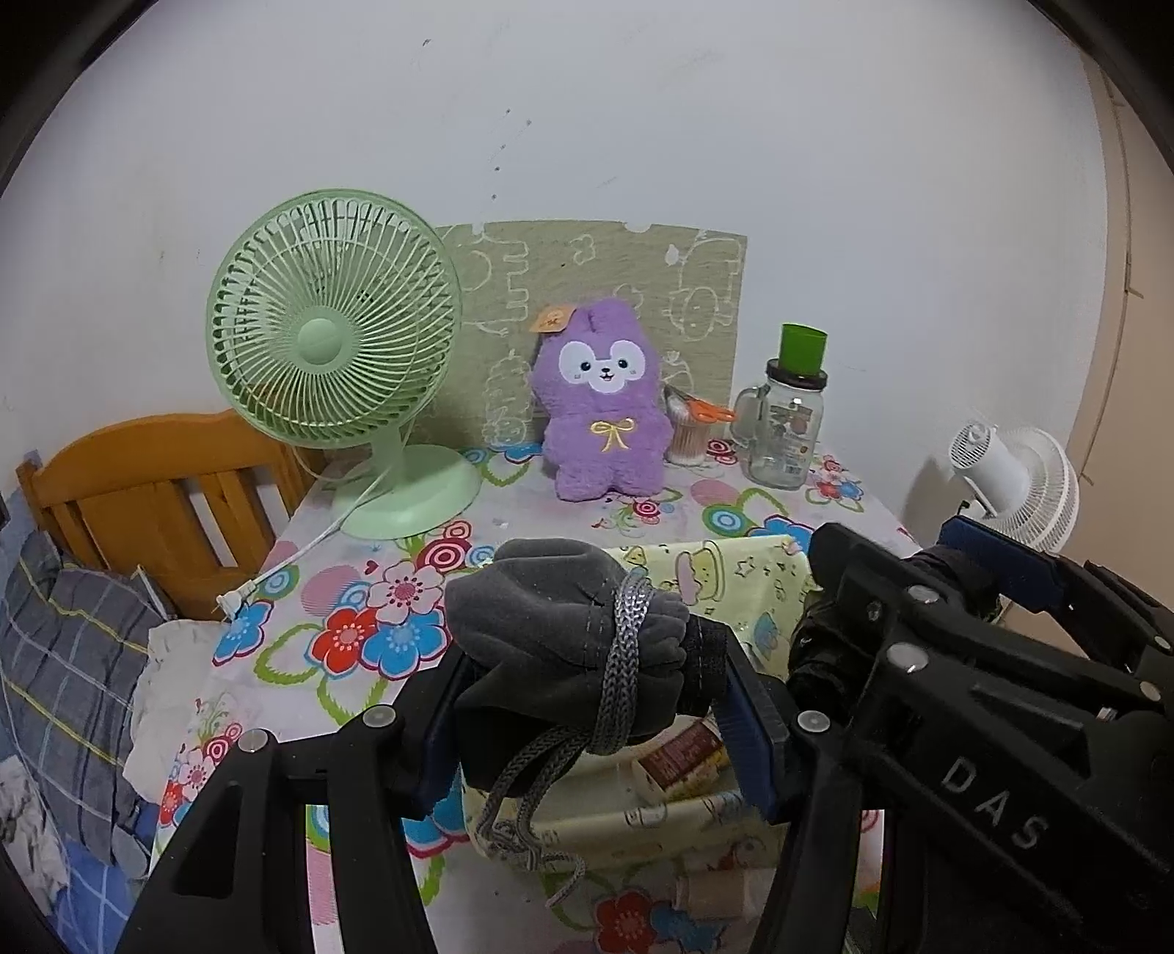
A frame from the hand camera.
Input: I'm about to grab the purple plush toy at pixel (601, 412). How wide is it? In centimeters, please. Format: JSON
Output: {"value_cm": 13.7}
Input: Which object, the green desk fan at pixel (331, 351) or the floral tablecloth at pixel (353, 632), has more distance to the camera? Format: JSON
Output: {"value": "floral tablecloth"}
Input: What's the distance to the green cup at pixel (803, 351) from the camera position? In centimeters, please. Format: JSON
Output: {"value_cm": 42.3}
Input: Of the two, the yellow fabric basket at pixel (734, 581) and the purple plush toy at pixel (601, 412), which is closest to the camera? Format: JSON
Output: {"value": "yellow fabric basket"}
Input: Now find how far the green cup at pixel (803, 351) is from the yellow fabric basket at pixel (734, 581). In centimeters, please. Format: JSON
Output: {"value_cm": 29.3}
